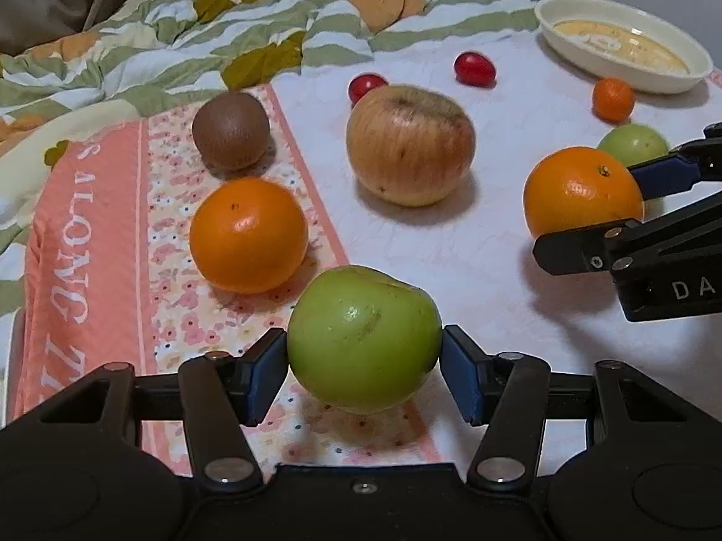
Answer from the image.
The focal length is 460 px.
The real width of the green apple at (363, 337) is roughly 0.048m.
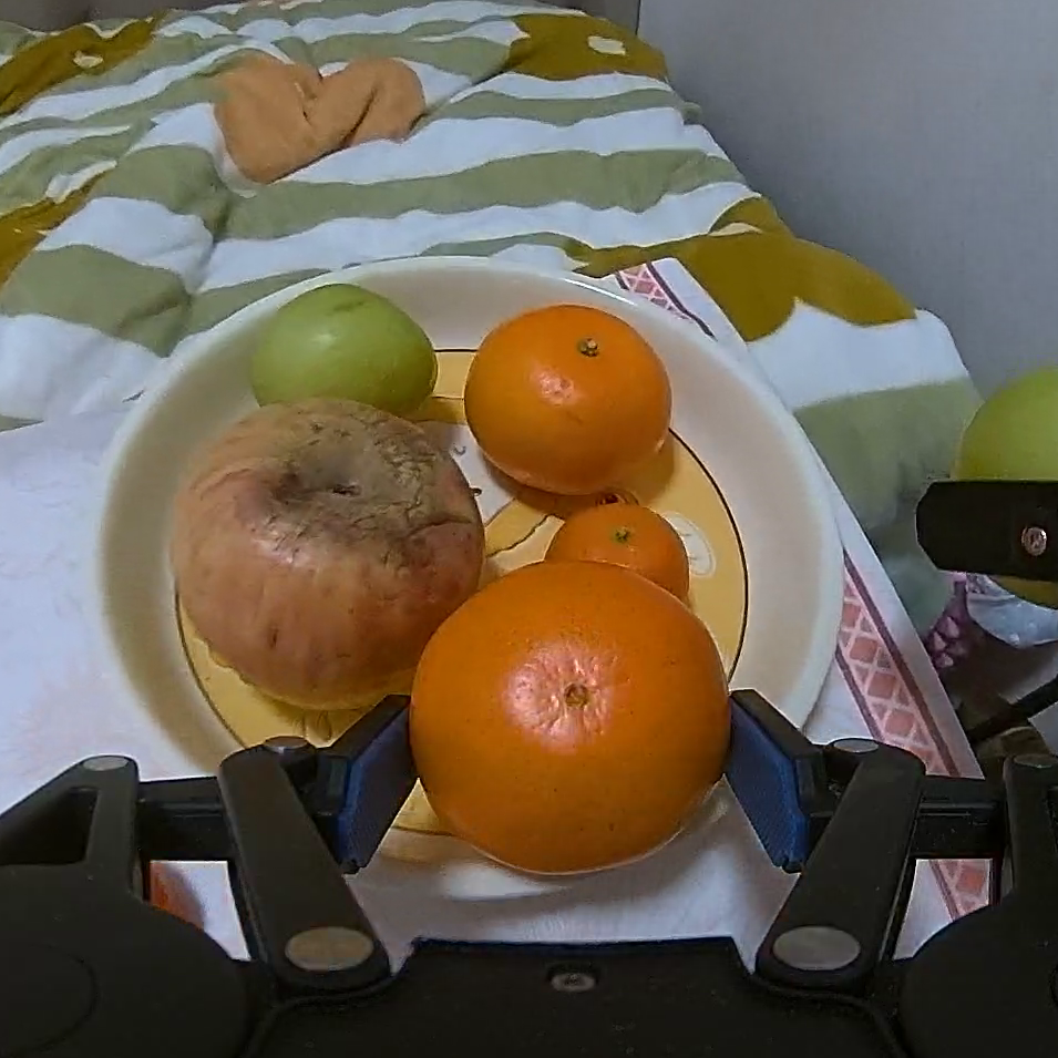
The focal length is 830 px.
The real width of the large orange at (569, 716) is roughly 0.053m.
